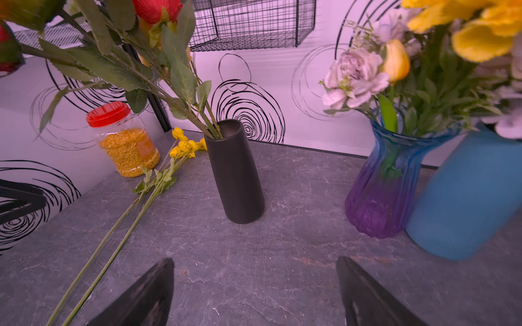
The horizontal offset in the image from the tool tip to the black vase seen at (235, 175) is 4.1 centimetres to the left.
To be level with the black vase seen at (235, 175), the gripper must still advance 22.9 centimetres.
